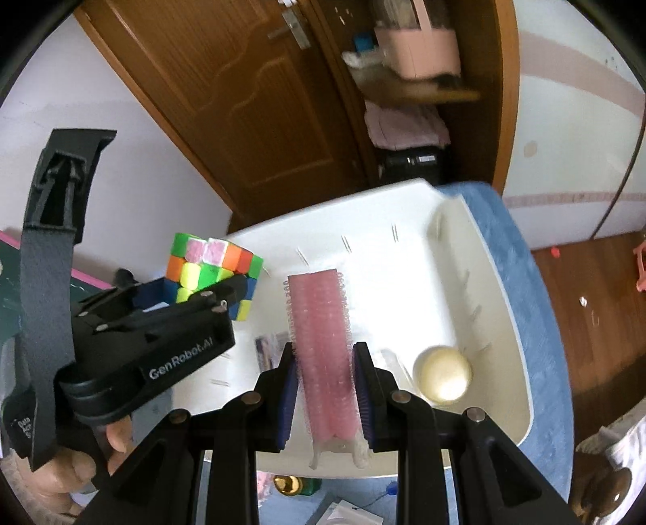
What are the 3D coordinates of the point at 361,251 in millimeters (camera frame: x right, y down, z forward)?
(42, -41, 301)

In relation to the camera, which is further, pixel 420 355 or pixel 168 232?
pixel 168 232

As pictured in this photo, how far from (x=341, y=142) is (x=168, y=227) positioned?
90.1 cm

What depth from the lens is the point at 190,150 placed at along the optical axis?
3.337 feet

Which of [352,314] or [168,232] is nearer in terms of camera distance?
[352,314]

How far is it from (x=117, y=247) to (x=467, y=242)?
1.022 m

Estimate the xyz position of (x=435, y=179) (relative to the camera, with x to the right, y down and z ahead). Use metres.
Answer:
(0.402, -0.391, 0.804)

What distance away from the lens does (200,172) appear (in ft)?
3.762

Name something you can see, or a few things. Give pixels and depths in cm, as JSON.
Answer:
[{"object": "pink hair roller", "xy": [323, 343], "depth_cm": 10.9}, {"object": "round gold lid", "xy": [444, 376], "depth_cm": 19.6}]

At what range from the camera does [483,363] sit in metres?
0.187

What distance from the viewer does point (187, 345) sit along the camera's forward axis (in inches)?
3.38

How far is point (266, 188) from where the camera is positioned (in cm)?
131.4

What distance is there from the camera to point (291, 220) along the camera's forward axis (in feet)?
0.833

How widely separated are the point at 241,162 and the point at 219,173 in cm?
15.1

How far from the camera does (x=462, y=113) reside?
50.8cm

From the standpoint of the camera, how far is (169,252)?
3.074ft

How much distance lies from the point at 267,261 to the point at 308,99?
936mm

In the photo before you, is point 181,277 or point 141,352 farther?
point 181,277
